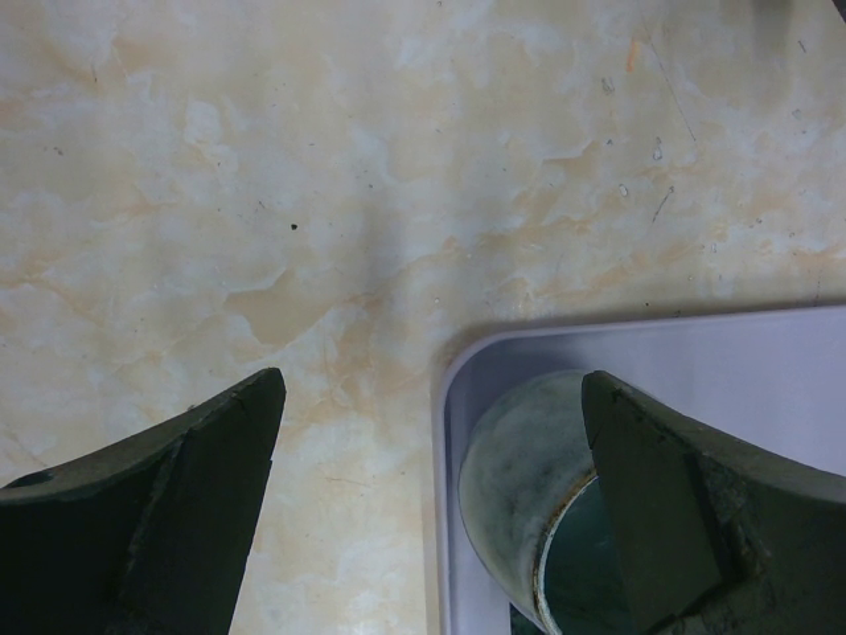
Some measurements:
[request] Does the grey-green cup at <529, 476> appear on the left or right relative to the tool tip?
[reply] Right for the grey-green cup at <529, 476>.
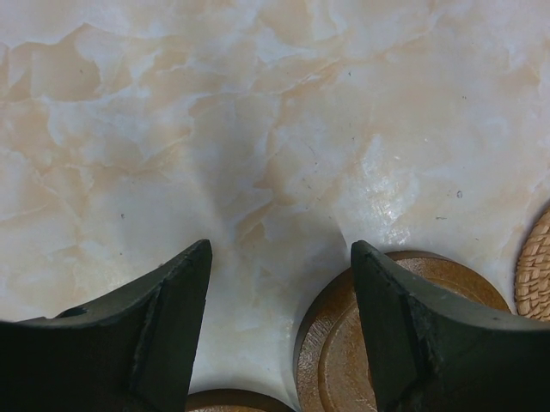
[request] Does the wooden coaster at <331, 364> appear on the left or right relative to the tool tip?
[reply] Right for the wooden coaster at <331, 364>.
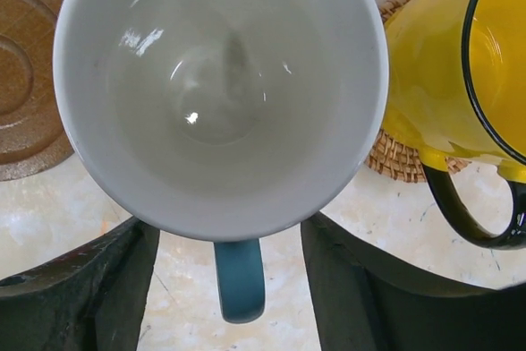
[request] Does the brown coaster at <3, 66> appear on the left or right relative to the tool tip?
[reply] Left for the brown coaster at <3, 66>.
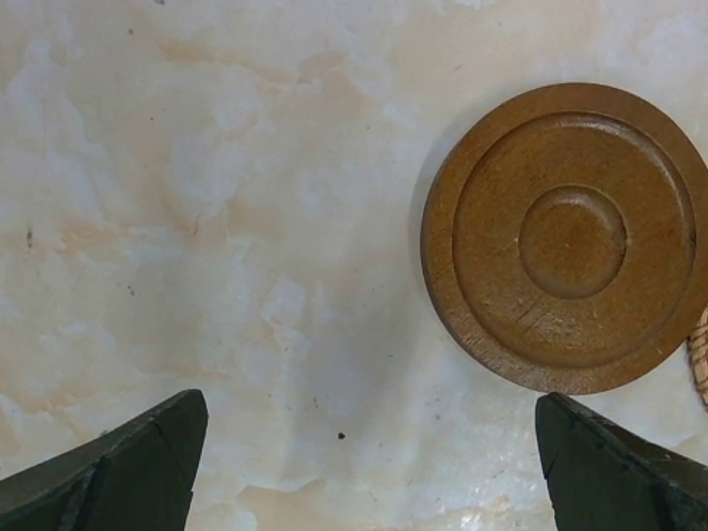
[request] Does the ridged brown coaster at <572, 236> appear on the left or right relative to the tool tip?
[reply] Right for the ridged brown coaster at <572, 236>.
